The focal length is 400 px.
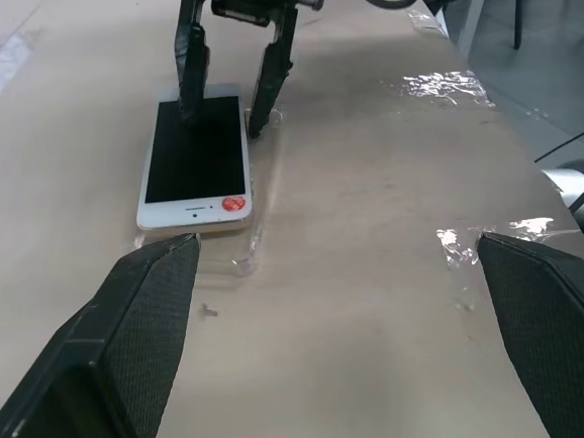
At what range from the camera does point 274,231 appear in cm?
19.4

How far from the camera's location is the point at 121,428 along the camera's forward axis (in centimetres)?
6.3

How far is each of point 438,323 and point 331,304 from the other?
43 millimetres

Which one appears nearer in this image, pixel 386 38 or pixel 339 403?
pixel 339 403

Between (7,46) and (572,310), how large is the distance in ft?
1.340

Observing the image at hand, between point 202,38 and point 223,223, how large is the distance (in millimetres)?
104

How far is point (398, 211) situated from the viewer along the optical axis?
19.7 cm

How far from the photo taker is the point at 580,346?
0.205 feet

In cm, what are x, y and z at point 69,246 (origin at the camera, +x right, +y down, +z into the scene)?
(-10.8, 1.3, 19.4)

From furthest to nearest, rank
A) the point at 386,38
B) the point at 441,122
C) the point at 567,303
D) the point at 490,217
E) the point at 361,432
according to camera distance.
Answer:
1. the point at 386,38
2. the point at 441,122
3. the point at 490,217
4. the point at 361,432
5. the point at 567,303

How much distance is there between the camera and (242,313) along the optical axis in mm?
166

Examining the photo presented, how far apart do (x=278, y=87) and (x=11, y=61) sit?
9.09 inches

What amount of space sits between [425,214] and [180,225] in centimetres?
11.8

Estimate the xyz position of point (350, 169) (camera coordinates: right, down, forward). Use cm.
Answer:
(3.2, -2.8, 21.8)

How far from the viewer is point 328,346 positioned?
15.3cm

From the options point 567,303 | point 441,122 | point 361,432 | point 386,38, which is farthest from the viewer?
point 386,38

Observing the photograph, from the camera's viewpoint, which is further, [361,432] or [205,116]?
[205,116]

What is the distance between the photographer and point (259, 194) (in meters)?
0.209

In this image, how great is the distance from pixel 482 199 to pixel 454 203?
0.015 m

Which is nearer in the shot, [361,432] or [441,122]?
[361,432]

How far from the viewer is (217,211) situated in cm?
19.2

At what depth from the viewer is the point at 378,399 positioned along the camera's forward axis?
0.454ft

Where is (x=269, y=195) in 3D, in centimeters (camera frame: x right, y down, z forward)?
(-1.2, -1.3, 20.9)
